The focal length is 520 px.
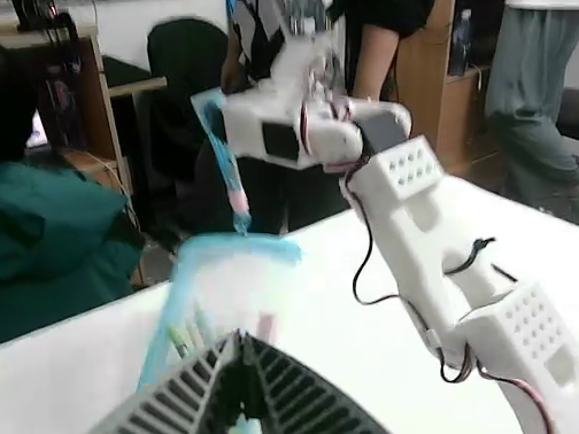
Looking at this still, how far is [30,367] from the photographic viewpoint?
0.472 m

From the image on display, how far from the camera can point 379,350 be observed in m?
0.502

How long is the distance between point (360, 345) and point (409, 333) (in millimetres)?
53

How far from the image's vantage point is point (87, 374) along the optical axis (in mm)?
467

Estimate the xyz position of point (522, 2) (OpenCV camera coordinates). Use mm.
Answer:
(682, -629, 1602)

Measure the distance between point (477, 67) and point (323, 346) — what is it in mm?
1917

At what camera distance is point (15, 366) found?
1.551 ft

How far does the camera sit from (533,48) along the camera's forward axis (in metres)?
1.653

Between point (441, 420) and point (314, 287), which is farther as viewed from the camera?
point (314, 287)

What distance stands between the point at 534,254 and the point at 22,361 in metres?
0.589

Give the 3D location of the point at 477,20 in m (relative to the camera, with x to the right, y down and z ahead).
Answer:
(0.734, -0.771, 2.126)

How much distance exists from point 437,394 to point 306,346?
0.123 m

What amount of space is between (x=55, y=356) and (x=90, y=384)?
5.2cm

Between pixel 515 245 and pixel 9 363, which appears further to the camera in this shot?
pixel 515 245

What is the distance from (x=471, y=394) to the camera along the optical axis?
0.464 meters

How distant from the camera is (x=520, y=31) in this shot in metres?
1.649

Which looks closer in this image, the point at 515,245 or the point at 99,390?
the point at 99,390

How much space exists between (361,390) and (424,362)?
71mm

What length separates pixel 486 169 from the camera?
8.029 ft

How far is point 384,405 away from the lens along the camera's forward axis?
0.451m

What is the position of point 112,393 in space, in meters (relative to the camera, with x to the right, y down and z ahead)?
(-0.157, 0.156, 0.451)
